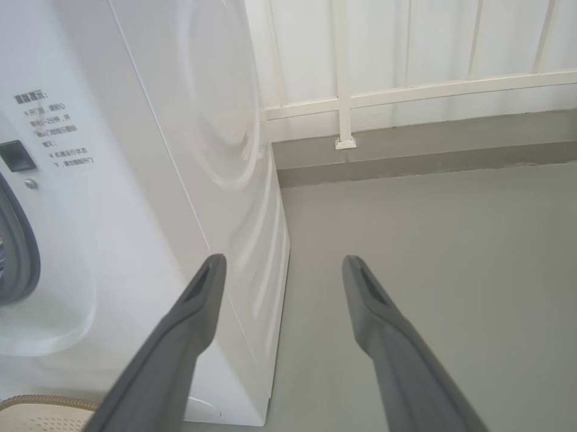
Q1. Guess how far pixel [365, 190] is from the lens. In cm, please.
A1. Roughly 105.8 cm.

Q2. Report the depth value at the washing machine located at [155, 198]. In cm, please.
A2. Roughly 21.5 cm.

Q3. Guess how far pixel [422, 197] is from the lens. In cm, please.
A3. Roughly 94.3 cm.

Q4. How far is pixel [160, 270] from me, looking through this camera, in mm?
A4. Roughly 235 mm.

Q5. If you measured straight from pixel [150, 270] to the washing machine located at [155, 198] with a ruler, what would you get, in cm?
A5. Roughly 6.5 cm.

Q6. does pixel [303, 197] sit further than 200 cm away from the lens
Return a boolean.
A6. False

